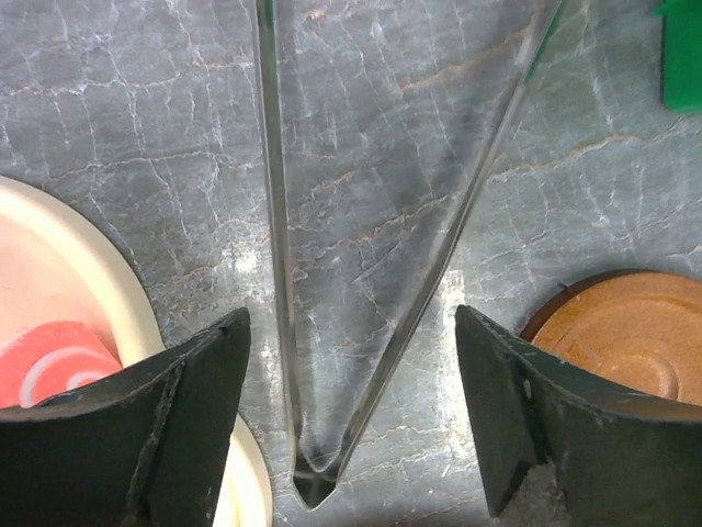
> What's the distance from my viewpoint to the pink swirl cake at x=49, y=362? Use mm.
The camera is 158 millimeters from the pink swirl cake at x=49, y=362.
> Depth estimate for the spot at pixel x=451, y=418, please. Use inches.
8 inches from the camera.
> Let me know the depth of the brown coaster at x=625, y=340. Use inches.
That's 7 inches.
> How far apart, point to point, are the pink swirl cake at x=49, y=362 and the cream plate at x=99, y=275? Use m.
~0.04 meters
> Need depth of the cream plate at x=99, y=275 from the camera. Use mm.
I'd say 171 millimeters.
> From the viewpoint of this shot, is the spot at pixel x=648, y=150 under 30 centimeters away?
Yes
